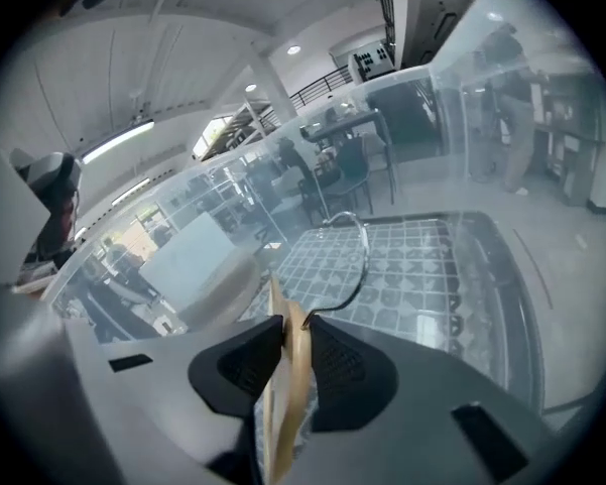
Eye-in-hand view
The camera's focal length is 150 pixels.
Prompt: Distance, the surface at x=247, y=151 to the surface at x=227, y=125 (centimetres)?
Response: 246.8 centimetres

Prompt: Depth estimate for the surface at x=197, y=138, please. Measure in centimetres.
Response: 307.0 centimetres

Prompt: Is distance camera to the surface at x=378, y=296 smaller than 40 centimetres?
Response: yes

